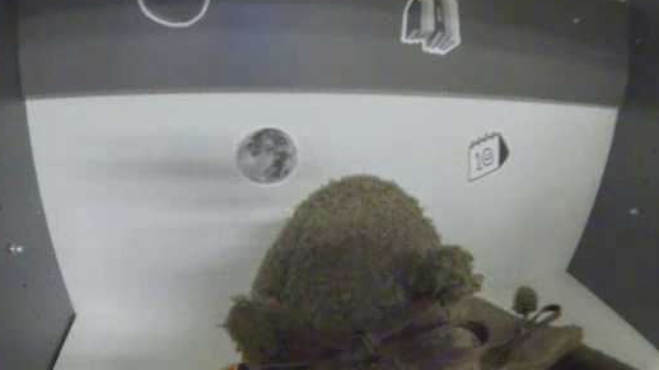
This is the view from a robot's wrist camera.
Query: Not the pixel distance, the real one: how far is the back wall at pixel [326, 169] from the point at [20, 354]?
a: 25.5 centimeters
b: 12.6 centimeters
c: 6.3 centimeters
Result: a
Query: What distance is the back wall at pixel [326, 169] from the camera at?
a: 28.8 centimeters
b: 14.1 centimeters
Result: a
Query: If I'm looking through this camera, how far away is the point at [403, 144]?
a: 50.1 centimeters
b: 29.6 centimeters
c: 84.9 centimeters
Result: b
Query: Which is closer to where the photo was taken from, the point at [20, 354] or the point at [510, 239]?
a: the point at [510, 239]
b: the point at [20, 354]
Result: b
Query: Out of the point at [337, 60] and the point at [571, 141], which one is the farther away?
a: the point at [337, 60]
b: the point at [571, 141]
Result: b
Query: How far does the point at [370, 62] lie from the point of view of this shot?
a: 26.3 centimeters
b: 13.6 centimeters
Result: a
